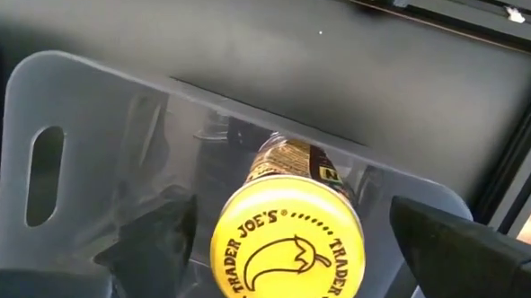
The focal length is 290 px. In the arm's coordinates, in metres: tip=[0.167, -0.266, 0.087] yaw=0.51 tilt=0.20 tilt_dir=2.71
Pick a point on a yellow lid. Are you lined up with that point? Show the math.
Yellow lid: at (287, 248)
Going straight down, the gripper lands at: (297, 207)
Error right in the picture ≈ -0.002 m
Error up in the picture ≈ -0.003 m
Picture right, in the arm's axes = (cos(yaw), sin(yaw)) = (cos(0.51), sin(0.51)) = (0.873, 0.488)
Picture up, in the arm's axes = (-sin(yaw), cos(yaw)) = (-0.488, 0.873)
Move = error right × picture right + error up × picture up = -0.002 × (0.873, 0.488) + (-0.003) × (-0.488, 0.873) = (0.000, -0.004) m
New position = tip + move = (0.167, -0.266) + (0.000, -0.004) = (0.167, -0.270) m
Distance to move = √(0.000² + (-0.004)²) = 0.004 m
Lined up (within 0.02 m)? 0.004 < 0.02, so yes
